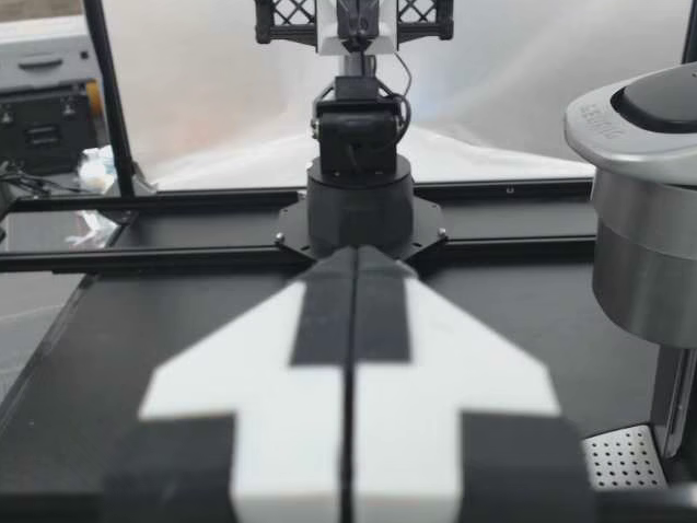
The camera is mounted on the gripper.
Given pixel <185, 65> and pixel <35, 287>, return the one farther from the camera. pixel <185, 65>
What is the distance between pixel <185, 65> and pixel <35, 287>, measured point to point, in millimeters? ~380 mm
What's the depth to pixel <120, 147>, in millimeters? ~957 mm
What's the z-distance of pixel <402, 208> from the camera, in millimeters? ~754 mm
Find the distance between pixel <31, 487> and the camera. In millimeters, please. ~500 mm
